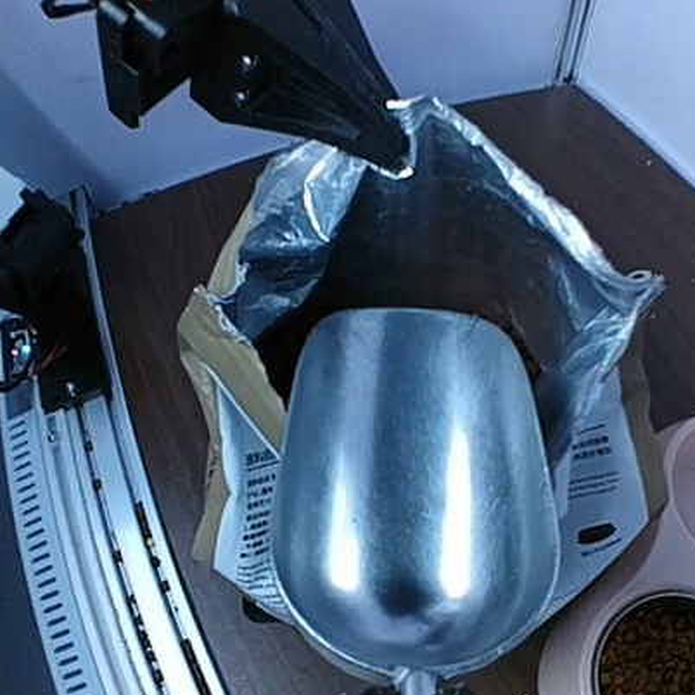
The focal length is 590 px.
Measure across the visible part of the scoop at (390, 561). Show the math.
Physical span ≈ 5.5 cm
Edge pixels: (274, 561), (557, 561)
Span in the image = 557 − 274 = 283 px
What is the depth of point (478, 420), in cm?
12.0
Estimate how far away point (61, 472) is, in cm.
43.5
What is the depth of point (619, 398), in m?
0.225
